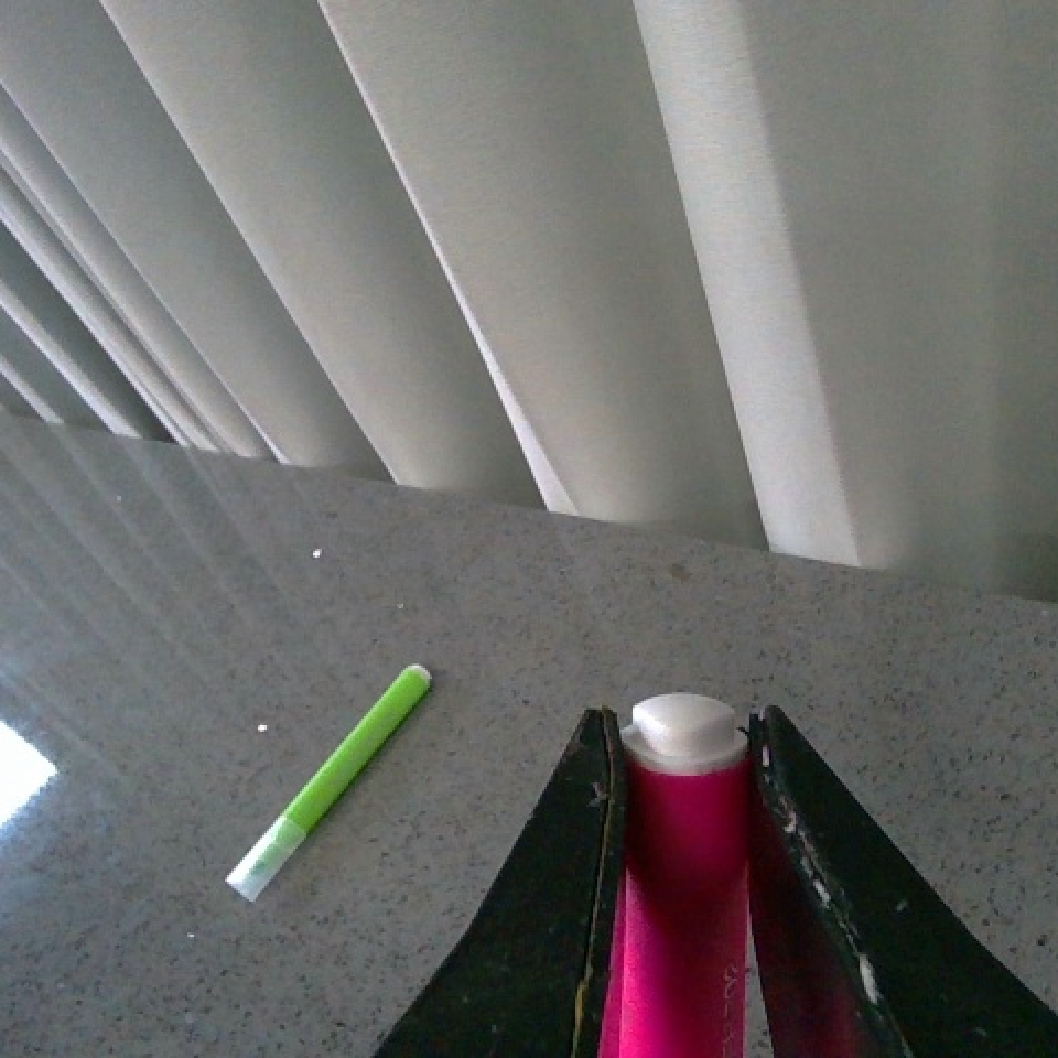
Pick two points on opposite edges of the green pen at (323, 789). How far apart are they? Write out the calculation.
Actual size ≈ 13.2 cm
Edges: (237, 892), (425, 670)
Size in the image = √((425 − 237)² + (892 − 670)²) = 291 px
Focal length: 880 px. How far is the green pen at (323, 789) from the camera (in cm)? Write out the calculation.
Distance from the camera = focal length × actual size / size in the image = 880 × 13.2 / 291 = 39.9 cm
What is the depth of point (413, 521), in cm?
57.2
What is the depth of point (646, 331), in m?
0.431
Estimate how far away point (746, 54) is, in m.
0.269
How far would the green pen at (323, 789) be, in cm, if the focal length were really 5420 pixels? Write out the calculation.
Distance from the camera = focal length × actual size / size in the image = 5420 × 13.2 / 291 = 245.9 cm
